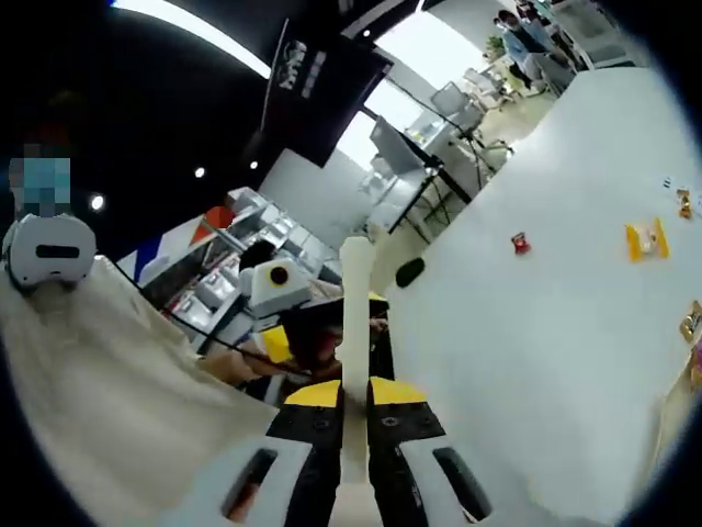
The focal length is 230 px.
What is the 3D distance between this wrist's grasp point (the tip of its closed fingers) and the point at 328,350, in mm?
146

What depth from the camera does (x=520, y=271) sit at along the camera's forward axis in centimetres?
30.8

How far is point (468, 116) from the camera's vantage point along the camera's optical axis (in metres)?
1.830

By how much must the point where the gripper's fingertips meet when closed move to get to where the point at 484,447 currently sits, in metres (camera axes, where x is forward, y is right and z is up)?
(0.057, 0.142, -0.154)

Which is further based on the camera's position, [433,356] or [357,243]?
[433,356]

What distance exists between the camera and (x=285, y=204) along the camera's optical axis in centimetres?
449.6

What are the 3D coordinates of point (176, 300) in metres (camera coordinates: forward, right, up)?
(1.670, -1.661, -0.266)

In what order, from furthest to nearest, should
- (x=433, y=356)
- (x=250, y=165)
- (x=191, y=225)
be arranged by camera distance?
(x=250, y=165)
(x=191, y=225)
(x=433, y=356)

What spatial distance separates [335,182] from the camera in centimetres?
424.7

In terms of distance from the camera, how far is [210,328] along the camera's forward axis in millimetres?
1338

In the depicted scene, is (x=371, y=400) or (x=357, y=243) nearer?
(x=371, y=400)

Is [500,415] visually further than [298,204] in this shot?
No

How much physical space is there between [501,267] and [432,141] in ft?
5.784

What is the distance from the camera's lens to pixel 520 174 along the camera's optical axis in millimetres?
430

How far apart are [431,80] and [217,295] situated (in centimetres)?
492.1

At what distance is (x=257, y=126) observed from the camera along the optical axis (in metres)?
3.080

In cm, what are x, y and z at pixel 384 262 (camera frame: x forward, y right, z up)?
(306.2, 38.2, 11.3)

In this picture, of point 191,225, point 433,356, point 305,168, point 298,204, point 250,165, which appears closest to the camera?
point 433,356

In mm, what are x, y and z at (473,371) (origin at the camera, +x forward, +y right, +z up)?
(281, 169, -144)

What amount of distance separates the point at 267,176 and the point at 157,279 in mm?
3725

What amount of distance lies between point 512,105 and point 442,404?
429.8cm

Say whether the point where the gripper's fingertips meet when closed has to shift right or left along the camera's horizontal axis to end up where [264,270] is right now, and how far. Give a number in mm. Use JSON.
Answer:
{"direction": "left", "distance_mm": 122}

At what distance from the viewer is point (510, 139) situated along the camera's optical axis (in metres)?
1.971

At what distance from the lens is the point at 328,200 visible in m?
4.390

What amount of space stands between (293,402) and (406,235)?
3.041m

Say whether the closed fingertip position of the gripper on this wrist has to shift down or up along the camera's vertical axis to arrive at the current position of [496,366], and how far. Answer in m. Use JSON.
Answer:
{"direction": "down", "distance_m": 0.072}

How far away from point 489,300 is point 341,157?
436.1 centimetres
